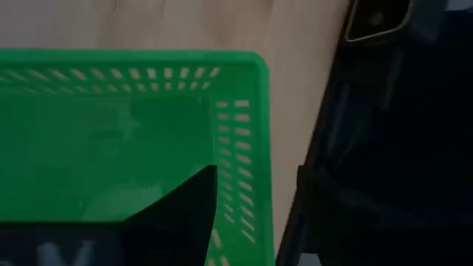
Distance from the claw tips to the green basket at pixel 120,118 is estimated at 10 cm.
